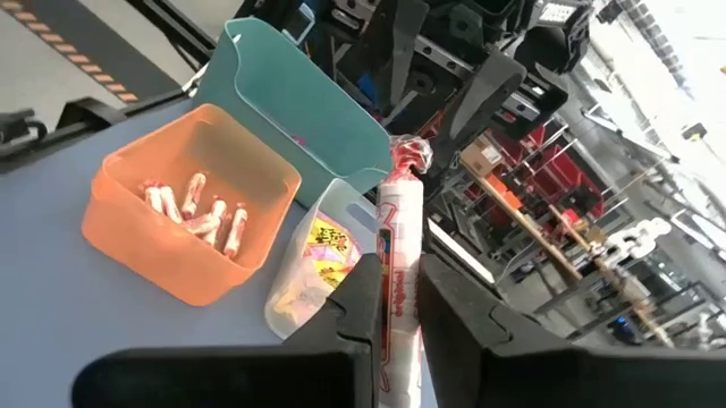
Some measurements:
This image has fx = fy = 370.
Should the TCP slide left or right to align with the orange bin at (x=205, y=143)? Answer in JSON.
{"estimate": "left"}

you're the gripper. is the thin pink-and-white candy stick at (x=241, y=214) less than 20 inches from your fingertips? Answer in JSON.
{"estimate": true}

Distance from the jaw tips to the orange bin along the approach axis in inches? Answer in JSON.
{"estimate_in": 11.6}

